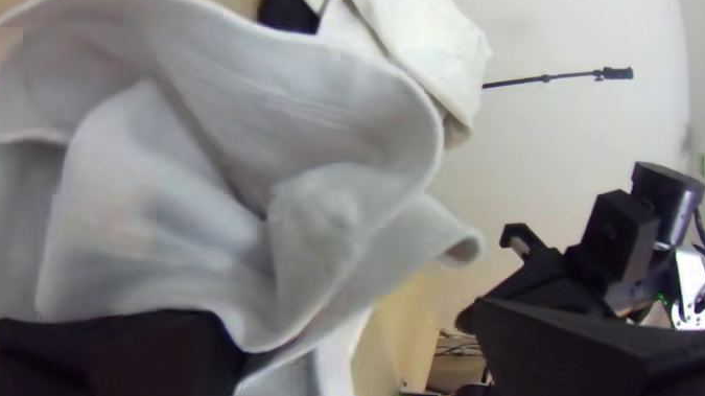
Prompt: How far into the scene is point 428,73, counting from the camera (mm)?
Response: ~292 millimeters.

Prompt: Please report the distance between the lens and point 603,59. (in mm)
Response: ~1174 millimeters.

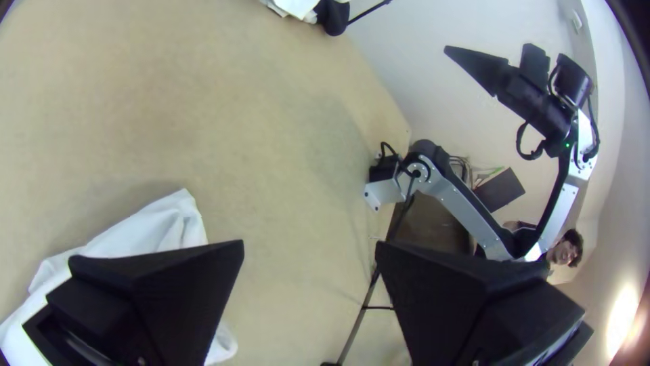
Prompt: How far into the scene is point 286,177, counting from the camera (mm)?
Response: ~290 millimeters.

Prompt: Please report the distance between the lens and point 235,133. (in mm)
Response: ~250 millimeters.

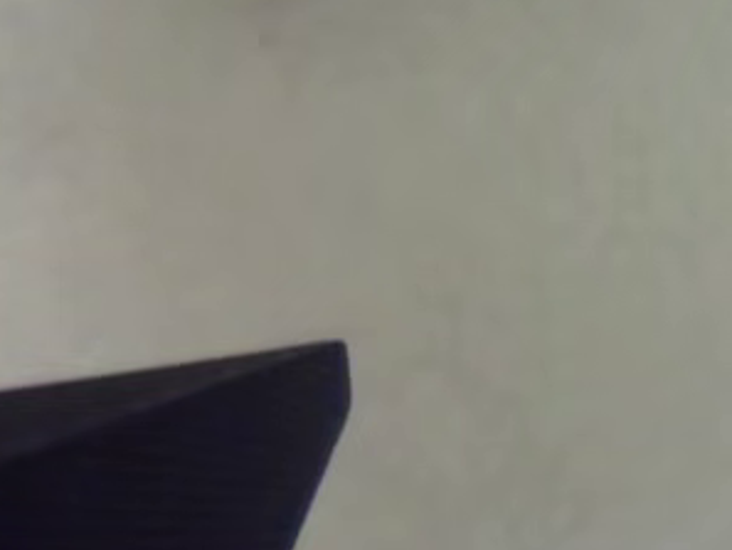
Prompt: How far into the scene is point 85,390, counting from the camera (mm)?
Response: ~77 millimeters.

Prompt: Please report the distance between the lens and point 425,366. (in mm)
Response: ~240 millimeters.

